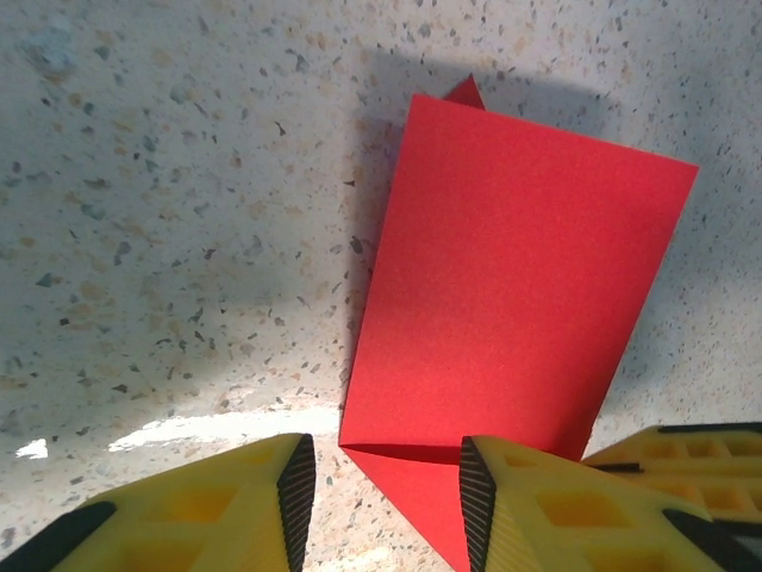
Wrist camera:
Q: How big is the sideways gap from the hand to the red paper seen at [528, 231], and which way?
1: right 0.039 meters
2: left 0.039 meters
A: 1: right 0.039 meters
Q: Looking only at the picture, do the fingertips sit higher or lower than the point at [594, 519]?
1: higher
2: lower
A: 1: higher
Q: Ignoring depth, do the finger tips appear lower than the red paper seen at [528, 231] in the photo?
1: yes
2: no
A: 1: yes
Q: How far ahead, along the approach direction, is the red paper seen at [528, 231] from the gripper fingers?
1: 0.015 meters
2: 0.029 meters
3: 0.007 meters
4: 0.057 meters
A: 4: 0.057 meters
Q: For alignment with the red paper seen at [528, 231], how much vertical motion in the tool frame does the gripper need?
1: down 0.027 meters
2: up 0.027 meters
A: 2: up 0.027 meters
